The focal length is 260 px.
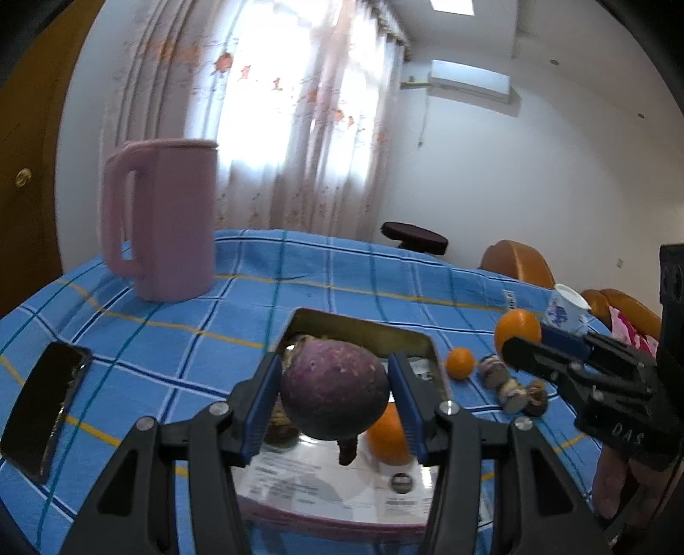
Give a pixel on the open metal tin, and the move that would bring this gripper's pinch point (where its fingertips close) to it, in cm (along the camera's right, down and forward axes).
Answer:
(364, 331), offset (3.1, 0.6, 13.8)

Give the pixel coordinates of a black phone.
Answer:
[41, 406]

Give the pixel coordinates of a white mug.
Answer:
(567, 310)

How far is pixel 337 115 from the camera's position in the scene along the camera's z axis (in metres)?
1.439

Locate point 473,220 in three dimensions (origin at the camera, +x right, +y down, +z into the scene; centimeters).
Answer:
(135.0, -70.0, 222.8)

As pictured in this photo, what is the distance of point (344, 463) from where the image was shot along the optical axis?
11.1 centimetres

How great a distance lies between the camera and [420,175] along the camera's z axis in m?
2.320

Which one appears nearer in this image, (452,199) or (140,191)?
(140,191)

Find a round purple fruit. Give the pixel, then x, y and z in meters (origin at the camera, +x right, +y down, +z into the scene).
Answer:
(334, 387), at (0.000, 0.035, 0.093)

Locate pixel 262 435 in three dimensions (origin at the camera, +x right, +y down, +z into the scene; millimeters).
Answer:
(-25, 51, 80)

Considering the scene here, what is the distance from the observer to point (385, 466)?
0.162m

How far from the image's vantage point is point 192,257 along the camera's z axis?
30.9cm

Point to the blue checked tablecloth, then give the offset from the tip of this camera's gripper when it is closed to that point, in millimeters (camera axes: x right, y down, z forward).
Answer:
(342,273), offset (13, -65, 301)

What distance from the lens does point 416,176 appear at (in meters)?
2.340

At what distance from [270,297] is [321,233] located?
1510 millimetres

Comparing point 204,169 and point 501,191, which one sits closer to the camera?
point 204,169

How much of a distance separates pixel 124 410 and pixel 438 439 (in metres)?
0.222

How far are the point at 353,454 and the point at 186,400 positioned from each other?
14.7 centimetres

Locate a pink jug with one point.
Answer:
[160,222]

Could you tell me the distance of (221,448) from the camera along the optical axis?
6.0 cm

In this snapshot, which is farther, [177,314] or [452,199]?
[452,199]

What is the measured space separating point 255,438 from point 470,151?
2742mm

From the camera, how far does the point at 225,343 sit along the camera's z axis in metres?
0.253
